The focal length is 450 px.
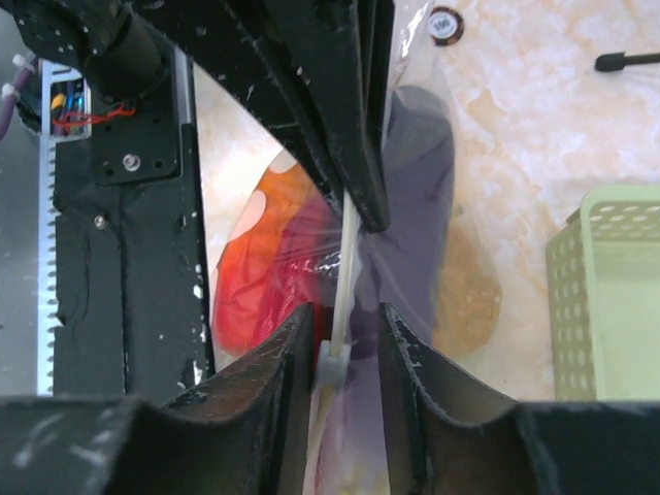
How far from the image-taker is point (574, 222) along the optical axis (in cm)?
27.7

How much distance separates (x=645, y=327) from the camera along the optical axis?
0.315 metres

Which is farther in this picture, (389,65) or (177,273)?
(177,273)

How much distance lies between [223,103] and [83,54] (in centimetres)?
10.9

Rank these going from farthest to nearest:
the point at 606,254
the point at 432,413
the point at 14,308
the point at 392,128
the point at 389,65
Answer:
the point at 14,308
the point at 606,254
the point at 392,128
the point at 389,65
the point at 432,413

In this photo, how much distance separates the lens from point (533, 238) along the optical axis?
0.339 metres

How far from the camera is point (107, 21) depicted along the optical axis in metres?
0.299

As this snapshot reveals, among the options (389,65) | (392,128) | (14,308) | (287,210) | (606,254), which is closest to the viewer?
(389,65)

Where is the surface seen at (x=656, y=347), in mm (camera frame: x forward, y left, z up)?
(311, -241, -74)

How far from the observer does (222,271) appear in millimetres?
197

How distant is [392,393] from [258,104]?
7.7cm

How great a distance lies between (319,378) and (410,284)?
0.179 feet

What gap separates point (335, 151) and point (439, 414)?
0.082m

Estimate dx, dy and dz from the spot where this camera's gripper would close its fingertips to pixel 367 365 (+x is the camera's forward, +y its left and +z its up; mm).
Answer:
(4, -7, -19)

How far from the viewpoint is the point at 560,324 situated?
30.3 cm

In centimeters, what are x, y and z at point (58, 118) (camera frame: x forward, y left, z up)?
(38.9, 22.8, 10.9)

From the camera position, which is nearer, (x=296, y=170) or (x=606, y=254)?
(x=296, y=170)

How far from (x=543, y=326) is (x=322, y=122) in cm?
27.7

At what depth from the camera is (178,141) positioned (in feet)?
1.249

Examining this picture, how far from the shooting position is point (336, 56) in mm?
102

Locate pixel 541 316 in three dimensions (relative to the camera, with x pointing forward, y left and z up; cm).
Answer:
(32.5, -16.0, -5.2)

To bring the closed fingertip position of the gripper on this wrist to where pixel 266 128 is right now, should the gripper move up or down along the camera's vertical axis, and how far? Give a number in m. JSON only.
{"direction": "up", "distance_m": 0.053}

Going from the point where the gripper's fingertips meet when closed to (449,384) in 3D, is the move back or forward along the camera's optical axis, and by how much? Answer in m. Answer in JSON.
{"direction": "back", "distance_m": 0.068}

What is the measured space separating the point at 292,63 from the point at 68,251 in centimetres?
32.9

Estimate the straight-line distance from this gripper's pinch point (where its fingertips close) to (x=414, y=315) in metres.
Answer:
0.033

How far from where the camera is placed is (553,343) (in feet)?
1.038
